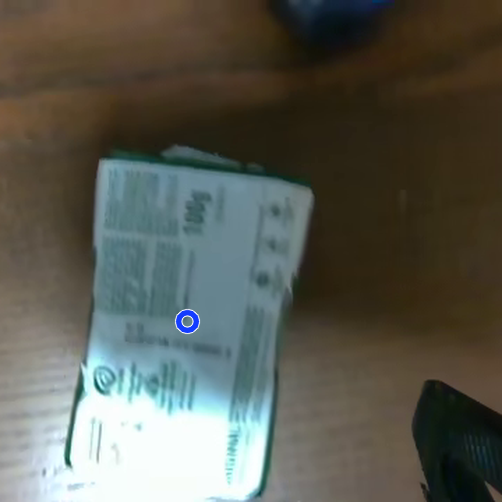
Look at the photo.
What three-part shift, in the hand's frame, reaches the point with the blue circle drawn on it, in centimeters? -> left 0.1 cm, up 0.6 cm and forward 2.6 cm
